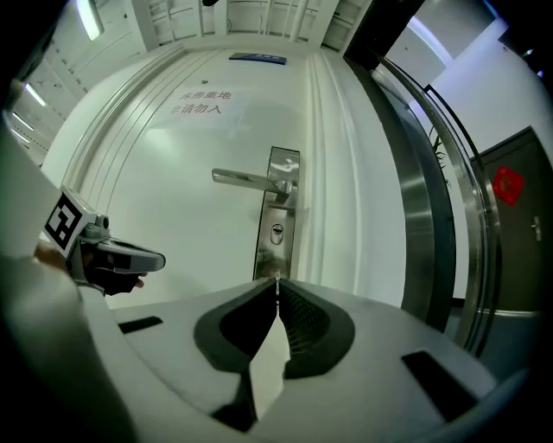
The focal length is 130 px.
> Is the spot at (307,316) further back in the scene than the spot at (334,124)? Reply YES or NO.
NO
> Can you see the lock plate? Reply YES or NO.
YES
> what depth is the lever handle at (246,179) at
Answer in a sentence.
Its depth is about 7.7 in.
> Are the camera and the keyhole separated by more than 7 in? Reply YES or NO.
YES
